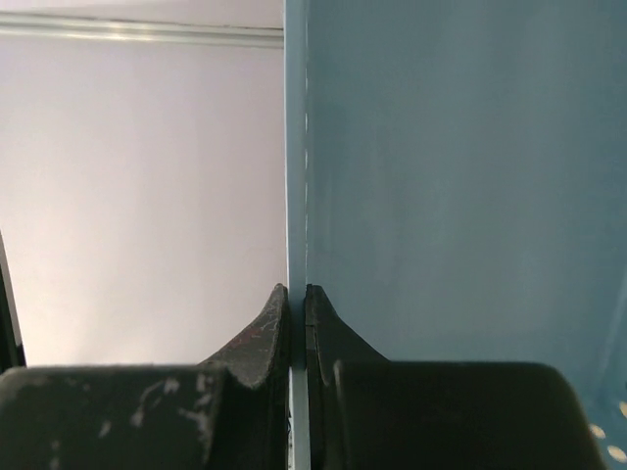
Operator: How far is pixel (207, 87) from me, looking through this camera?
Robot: 804 millimeters.
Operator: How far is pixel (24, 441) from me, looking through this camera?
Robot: 30 millimeters.
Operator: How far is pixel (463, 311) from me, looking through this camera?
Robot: 226 millimeters.
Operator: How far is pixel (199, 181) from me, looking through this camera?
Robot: 864 millimeters.
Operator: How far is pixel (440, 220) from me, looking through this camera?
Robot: 209 millimeters.
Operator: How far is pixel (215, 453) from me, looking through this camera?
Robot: 30 millimeters.
